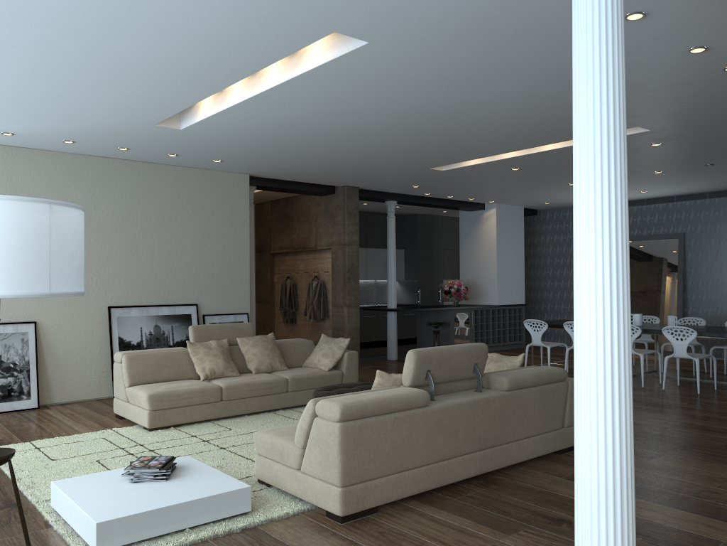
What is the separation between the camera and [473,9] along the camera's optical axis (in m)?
3.69

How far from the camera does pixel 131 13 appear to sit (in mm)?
3711

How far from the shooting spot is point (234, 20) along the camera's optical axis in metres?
3.82

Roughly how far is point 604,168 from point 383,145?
5502mm

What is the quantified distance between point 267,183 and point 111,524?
6945mm

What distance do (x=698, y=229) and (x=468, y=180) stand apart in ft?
15.7

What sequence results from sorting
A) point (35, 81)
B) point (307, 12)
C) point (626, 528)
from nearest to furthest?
point (626, 528) → point (307, 12) → point (35, 81)

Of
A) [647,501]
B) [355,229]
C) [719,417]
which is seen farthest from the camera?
[355,229]

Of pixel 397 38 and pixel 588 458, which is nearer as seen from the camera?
pixel 588 458

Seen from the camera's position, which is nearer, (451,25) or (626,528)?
(626,528)

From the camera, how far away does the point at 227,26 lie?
391cm

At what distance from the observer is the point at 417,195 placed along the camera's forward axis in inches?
462

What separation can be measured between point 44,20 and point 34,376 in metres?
4.71

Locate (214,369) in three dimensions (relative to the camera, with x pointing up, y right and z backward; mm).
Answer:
(-1026, -1594, -6715)

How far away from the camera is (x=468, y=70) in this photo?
4737mm

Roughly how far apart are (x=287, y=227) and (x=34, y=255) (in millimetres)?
9320

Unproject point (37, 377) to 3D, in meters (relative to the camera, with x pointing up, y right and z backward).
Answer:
(-1.19, -3.73, -7.20)

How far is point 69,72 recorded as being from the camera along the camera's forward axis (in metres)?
4.73

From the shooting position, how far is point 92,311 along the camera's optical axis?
7724mm

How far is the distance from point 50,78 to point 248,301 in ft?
15.5

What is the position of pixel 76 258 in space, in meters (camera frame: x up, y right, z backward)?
(0.06, -1.15, -2.53)

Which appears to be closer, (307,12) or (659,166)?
(307,12)

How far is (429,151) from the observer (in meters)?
7.64
